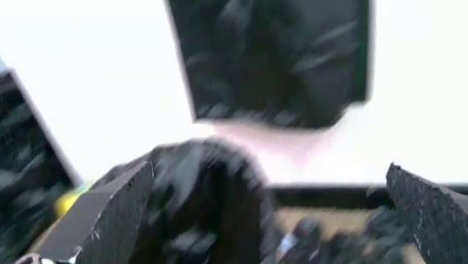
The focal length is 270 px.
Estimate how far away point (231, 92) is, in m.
0.467
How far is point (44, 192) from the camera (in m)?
0.692
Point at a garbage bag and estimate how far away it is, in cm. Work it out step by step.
Pixel: (273, 33)
Opposite edges: (179, 45), (367, 45)
Size in pixels = 367 - 179 = 188 px
Actual size ≈ 29.7 cm
Depth = focal length × actual size / size in pixels = 270 × 29.7 / 188 = 42.7 cm
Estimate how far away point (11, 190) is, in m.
0.632
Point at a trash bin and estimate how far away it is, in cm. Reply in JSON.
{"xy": [183, 252], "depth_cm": 37.2}
